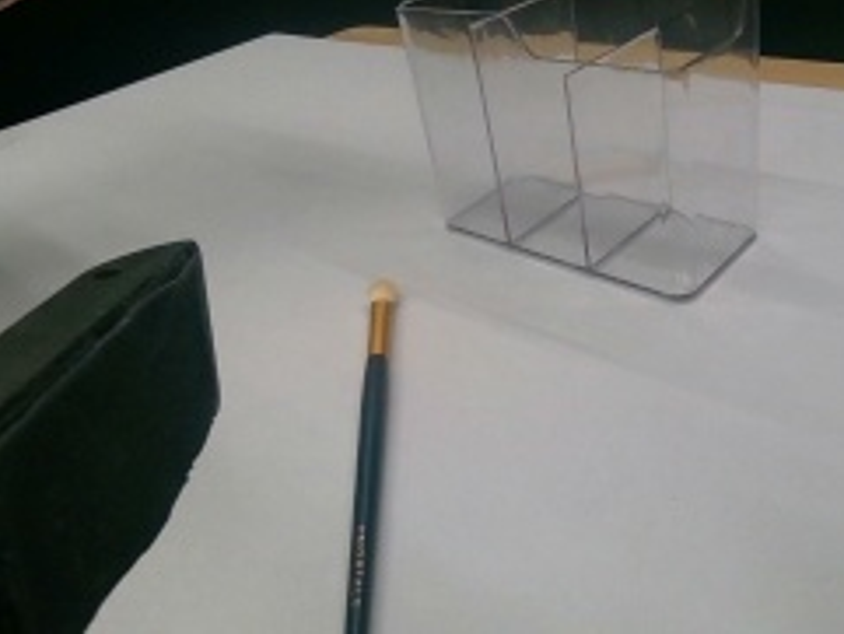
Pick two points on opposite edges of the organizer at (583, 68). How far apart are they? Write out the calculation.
Actual size: about 13.2 cm
Edges: (429, 134), (754, 134)
Apparent size = 754 - 429 = 325 px
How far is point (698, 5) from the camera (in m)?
0.275
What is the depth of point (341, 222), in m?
0.369
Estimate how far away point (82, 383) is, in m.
0.063
